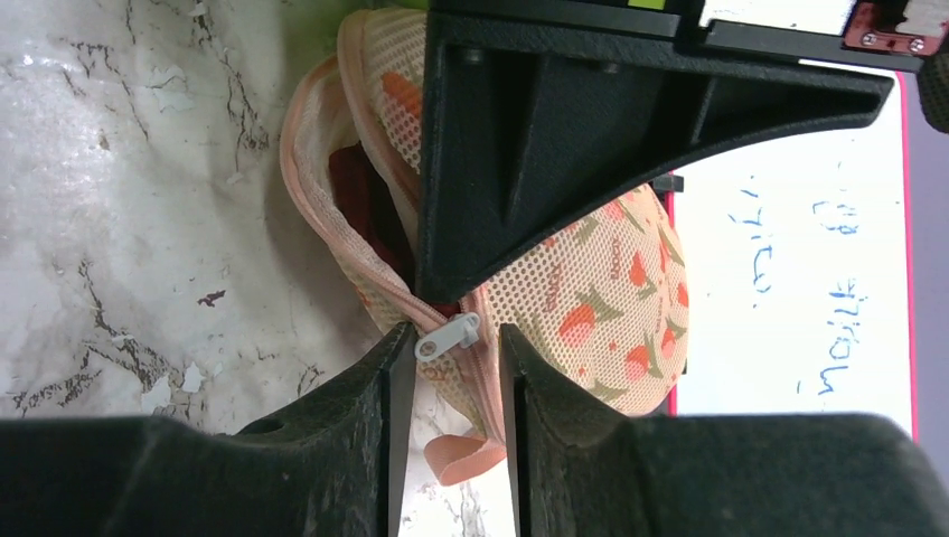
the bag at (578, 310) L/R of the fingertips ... right
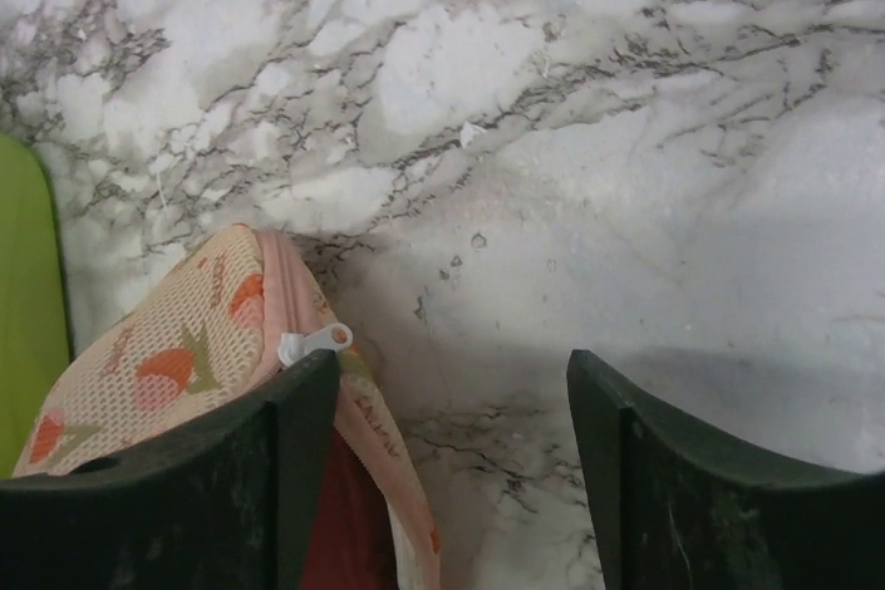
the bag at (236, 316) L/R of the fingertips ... left
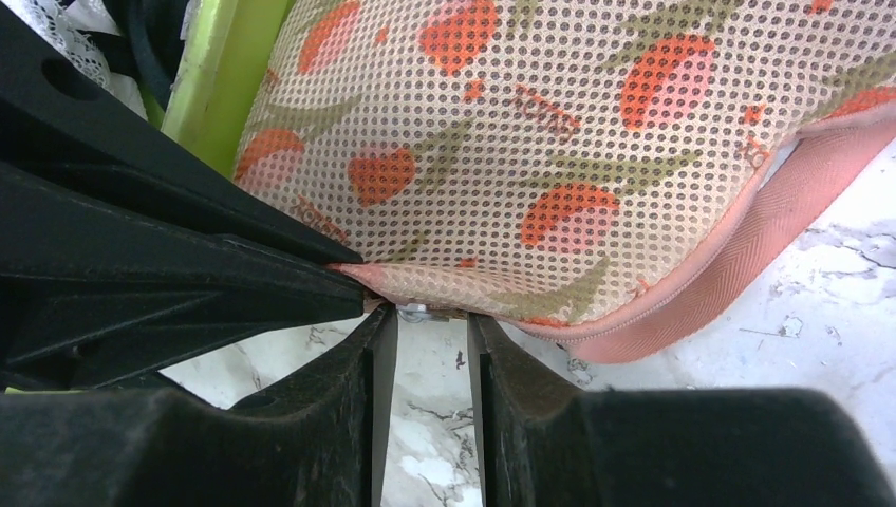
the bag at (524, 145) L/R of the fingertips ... right
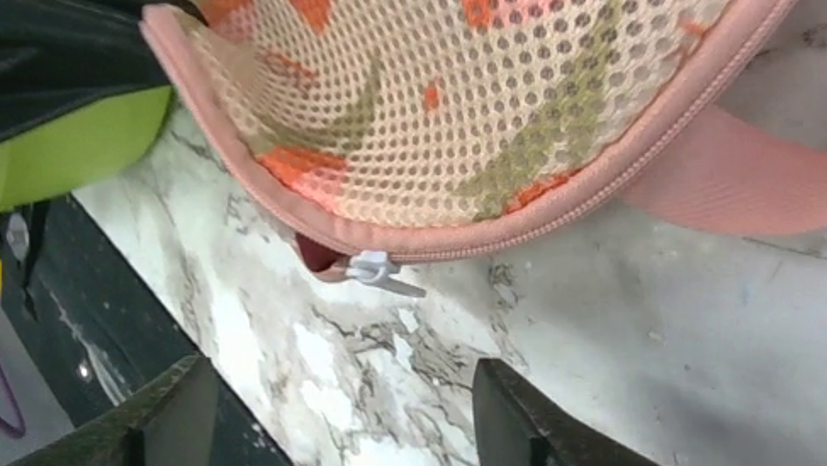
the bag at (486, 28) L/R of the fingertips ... right
